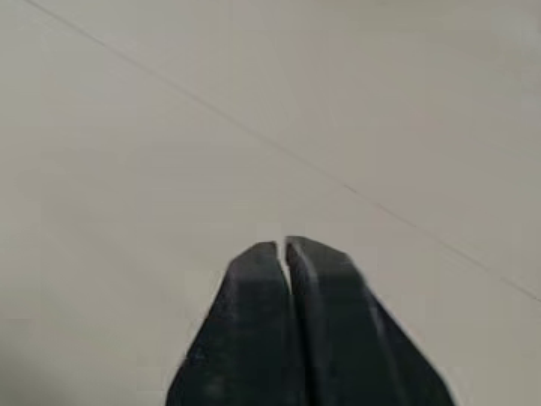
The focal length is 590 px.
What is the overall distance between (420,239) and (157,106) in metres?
0.216

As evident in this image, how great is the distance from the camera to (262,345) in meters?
0.066

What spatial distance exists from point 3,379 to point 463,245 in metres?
0.224

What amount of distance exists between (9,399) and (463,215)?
0.236 m

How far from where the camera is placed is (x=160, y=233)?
31.6cm

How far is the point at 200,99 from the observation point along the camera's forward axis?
1.391 ft

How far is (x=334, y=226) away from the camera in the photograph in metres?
0.314

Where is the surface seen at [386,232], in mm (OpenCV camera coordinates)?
(59, 15, 308)

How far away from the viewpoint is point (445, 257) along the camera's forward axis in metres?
0.293

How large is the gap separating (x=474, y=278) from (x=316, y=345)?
0.233 m

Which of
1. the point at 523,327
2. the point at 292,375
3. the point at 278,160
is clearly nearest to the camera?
the point at 292,375

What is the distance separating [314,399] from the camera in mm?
63

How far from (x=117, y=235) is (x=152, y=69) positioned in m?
0.197

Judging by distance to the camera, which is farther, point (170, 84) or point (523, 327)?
point (170, 84)

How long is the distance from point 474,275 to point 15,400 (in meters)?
0.212

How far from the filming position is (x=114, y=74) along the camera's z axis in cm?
46.9

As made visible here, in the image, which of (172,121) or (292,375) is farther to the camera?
(172,121)

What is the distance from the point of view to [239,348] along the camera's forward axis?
0.066 metres

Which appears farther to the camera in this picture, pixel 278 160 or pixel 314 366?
pixel 278 160

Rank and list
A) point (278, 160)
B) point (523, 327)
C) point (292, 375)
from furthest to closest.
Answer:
point (278, 160) > point (523, 327) > point (292, 375)

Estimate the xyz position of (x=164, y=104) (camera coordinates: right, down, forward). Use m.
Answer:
(-0.077, -0.071, 0.422)

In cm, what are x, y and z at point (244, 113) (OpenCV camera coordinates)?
(-1.9, -6.1, 40.4)

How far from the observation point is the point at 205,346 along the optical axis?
2.72 inches
